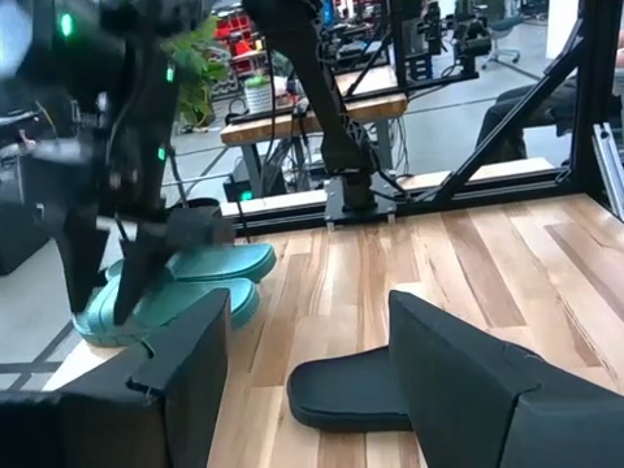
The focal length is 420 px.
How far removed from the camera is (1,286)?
3.136 metres

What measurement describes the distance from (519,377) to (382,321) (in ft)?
1.633

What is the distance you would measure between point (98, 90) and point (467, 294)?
48.9 cm

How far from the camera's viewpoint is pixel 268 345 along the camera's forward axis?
548 millimetres

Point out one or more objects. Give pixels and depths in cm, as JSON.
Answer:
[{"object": "slides", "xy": [347, 391], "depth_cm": 41.9}]

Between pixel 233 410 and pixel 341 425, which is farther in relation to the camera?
pixel 233 410

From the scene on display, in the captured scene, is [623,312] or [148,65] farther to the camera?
[623,312]

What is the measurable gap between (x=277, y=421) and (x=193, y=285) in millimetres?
217

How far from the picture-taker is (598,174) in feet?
2.388

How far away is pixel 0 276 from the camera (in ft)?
10.900

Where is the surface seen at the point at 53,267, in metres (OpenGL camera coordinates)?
(-2.124, -0.273, -3.283)

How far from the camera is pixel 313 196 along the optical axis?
95.8cm

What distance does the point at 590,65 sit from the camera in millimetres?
659

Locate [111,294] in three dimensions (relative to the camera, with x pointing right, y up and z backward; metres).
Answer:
(-0.265, -0.080, -0.534)

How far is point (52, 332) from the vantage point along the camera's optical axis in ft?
8.004

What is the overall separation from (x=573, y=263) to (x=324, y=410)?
1.334ft

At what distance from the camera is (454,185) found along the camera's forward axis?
77.6 centimetres

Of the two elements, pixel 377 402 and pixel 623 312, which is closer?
pixel 377 402
